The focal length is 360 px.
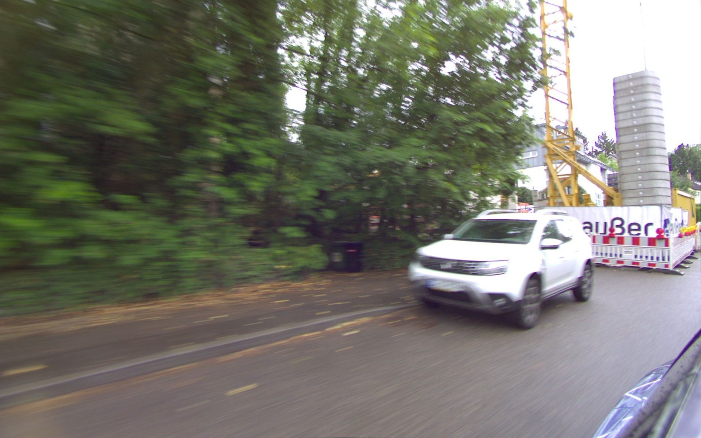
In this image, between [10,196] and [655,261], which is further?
[655,261]

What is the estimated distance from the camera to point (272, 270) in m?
7.86

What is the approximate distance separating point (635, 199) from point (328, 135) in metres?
11.7

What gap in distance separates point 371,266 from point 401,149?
3.64m

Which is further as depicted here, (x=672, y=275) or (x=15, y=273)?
(x=672, y=275)

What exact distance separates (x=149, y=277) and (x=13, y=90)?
128 inches

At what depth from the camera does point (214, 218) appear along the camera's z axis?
21.2 ft

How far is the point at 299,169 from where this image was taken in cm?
924

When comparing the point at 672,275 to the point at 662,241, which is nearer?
the point at 672,275

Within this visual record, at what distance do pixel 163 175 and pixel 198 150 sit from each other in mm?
1447

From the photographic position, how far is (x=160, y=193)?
7.56 metres

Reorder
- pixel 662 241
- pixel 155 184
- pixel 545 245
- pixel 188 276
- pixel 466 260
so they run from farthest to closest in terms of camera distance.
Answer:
pixel 662 241 > pixel 155 184 > pixel 188 276 > pixel 545 245 > pixel 466 260

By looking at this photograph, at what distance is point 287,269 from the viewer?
317 inches

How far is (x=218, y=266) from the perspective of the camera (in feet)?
21.5

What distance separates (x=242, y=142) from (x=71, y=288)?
341 cm

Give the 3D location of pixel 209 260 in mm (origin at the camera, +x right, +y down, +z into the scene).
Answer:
(-2607, 850, 6948)

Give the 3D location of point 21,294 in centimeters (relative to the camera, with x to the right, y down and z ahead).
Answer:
(-453, 107, 505)

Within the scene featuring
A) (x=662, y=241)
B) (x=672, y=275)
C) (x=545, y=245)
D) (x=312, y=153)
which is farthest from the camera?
(x=662, y=241)

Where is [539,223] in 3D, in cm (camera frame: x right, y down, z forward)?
(309, 13, 579)

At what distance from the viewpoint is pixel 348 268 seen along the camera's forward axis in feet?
37.2

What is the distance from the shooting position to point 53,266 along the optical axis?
17.9 feet

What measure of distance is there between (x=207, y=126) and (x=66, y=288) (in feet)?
10.8

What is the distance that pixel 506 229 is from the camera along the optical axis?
792 cm
